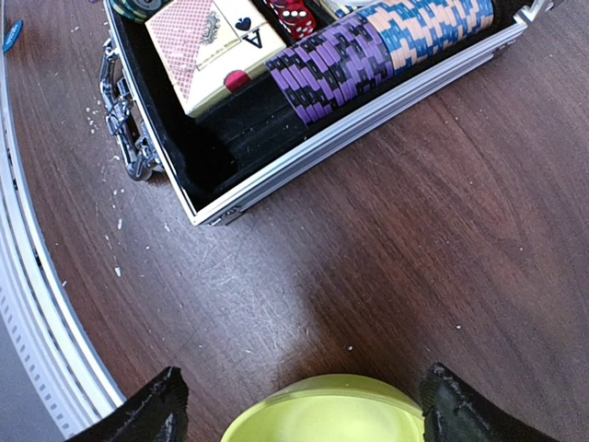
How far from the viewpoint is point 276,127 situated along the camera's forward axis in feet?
0.53

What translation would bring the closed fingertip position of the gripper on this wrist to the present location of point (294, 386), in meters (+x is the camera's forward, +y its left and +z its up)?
(0.041, 0.004, -0.024)

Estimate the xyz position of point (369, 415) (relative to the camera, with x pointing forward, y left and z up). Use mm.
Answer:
(150, -40, -112)

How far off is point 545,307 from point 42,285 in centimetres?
37.7

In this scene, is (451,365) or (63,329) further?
(63,329)

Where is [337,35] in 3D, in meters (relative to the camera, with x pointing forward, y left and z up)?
(0.120, -0.017, 0.080)

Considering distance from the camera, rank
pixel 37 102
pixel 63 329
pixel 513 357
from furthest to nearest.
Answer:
pixel 37 102 > pixel 63 329 > pixel 513 357

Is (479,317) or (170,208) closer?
(479,317)

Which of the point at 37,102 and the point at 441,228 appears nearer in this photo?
the point at 441,228

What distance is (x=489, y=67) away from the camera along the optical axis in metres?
0.15

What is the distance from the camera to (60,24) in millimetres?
225

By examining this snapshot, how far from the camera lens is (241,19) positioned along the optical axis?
0.15m

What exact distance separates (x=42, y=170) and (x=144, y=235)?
14.4 centimetres

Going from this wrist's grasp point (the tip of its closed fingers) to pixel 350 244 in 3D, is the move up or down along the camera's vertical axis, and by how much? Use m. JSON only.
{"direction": "up", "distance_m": 0.041}

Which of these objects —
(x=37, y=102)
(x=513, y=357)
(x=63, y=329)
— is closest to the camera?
(x=513, y=357)

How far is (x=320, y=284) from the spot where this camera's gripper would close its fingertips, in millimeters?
74

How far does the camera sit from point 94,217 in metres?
0.20

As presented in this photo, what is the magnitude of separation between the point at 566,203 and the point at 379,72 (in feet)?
0.44

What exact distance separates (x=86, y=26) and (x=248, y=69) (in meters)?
0.22

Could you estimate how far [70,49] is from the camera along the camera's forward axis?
0.21 meters

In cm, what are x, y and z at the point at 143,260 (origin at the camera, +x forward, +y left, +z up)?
(18.5, 10.1, -2.7)

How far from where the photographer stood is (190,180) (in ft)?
0.46

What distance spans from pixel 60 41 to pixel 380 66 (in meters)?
0.32

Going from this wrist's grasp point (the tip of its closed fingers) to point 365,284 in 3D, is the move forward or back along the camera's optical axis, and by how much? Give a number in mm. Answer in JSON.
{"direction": "forward", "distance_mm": 66}

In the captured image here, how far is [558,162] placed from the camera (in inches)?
5.42

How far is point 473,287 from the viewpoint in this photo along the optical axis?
14.7 centimetres

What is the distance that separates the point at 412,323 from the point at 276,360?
79 mm
